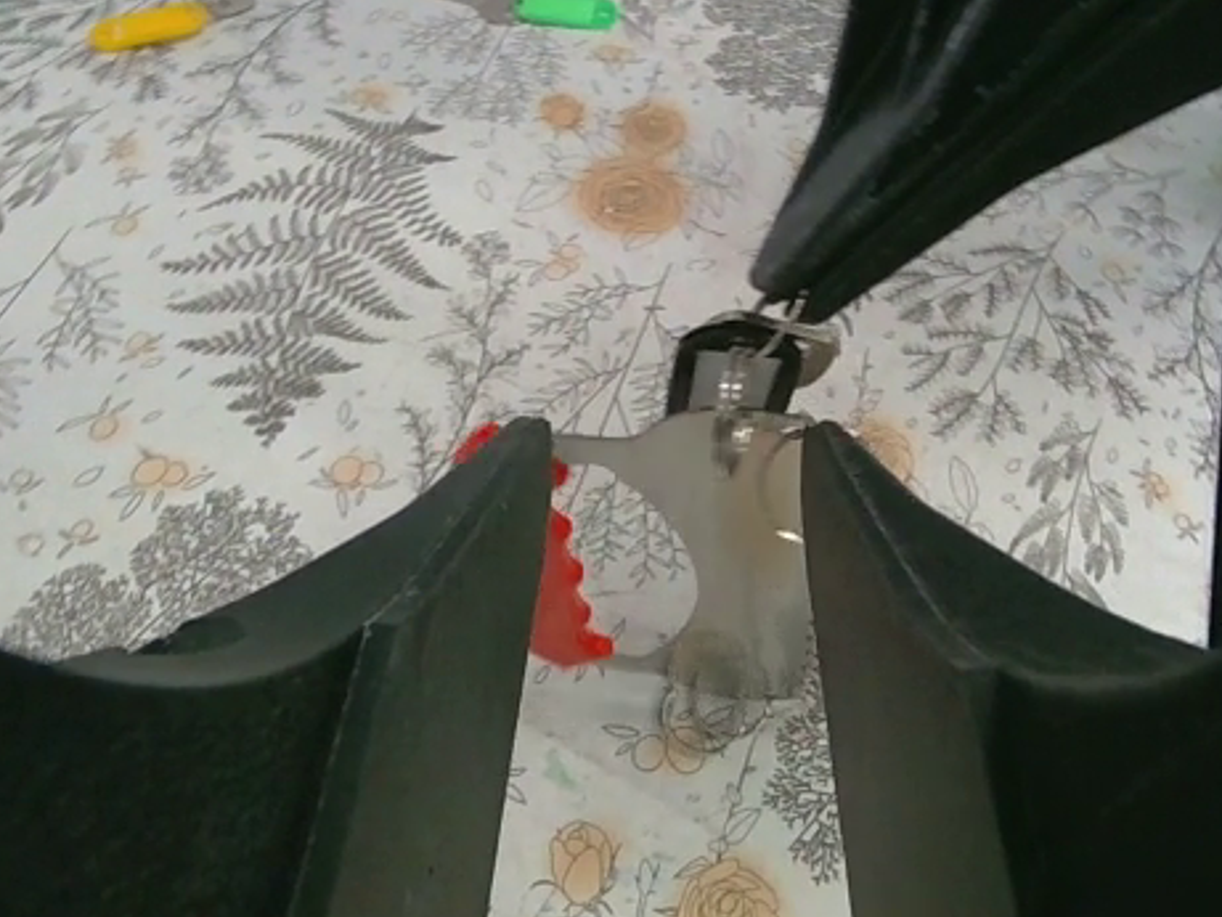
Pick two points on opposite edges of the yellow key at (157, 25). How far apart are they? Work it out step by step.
True size ≈ 4.9 cm
Edges: (90, 39), (210, 15)
Apparent size = sqrt((210 - 90)^2 + (39 - 15)^2) = 122 px
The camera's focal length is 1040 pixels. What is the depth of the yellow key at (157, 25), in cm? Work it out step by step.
Distance from the camera = focal length * true size / apparent size = 1040 * 4.9 / 122 = 41.8 cm
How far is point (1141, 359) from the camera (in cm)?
38.1
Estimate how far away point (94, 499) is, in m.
0.309
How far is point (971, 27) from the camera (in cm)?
12.6
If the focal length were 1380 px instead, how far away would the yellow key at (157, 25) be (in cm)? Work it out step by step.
Distance from the camera = focal length * true size / apparent size = 1380 * 4.9 / 122 = 55.4 cm
